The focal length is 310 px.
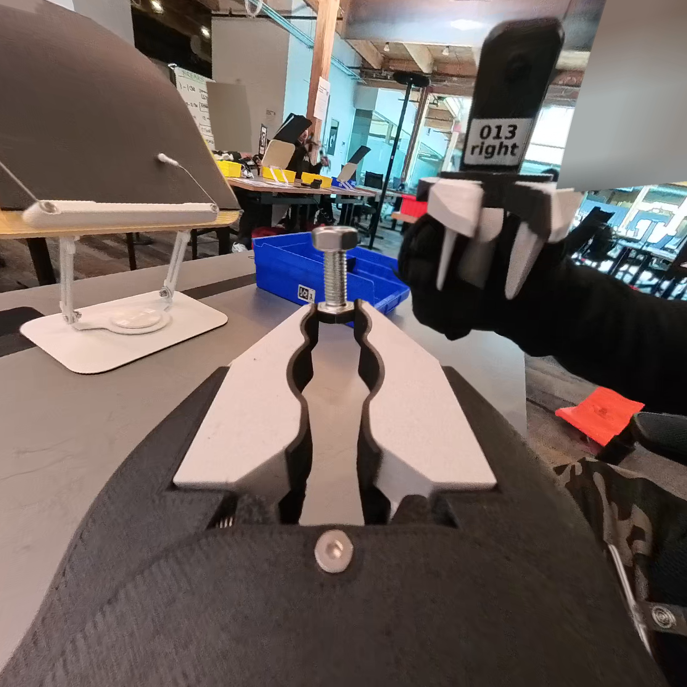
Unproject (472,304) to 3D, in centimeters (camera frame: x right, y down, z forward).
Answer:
(9.5, -2.8, 22.7)

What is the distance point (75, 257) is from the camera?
228.0 cm

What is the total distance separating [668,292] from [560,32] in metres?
4.800

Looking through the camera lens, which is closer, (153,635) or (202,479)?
(153,635)

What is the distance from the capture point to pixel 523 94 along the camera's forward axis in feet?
0.656

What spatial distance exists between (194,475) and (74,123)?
1.557ft

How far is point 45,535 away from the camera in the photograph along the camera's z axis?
213 millimetres

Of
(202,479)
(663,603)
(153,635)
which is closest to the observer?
(153,635)

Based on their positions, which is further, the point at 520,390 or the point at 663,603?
the point at 520,390

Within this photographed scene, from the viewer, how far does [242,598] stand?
4.4 cm

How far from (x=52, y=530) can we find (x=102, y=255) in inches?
114.22

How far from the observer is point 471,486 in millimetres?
64

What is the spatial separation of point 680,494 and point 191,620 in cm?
206.0

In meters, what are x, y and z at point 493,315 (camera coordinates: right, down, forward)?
(0.138, -0.026, 0.286)

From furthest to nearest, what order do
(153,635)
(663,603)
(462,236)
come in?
1. (663,603)
2. (462,236)
3. (153,635)

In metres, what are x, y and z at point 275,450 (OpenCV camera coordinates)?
(-0.015, 0.024, 0.069)

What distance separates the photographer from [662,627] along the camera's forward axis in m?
0.227

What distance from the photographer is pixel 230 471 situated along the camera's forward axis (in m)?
0.065

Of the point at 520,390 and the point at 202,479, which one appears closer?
the point at 202,479

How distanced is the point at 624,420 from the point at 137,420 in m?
1.921

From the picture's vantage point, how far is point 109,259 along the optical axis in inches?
92.93

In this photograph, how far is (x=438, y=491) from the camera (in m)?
0.063

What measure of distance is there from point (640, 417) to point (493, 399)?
0.538ft
